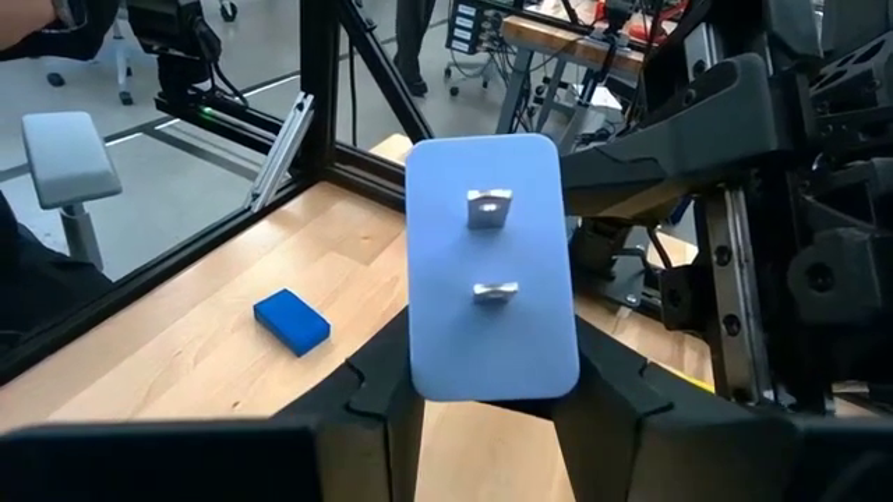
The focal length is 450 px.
Q: Tell me the width of the pale blue block at (x=491, y=353) in the real world. Spell it out.
A: three centimetres
Q: What's your best estimate of how long the pale blue block at (x=491, y=353) is? Spell it out.
A: five centimetres
Q: How far is the pale blue block at (x=491, y=353) from me, looking through this camera? Spell it out.
A: eight centimetres
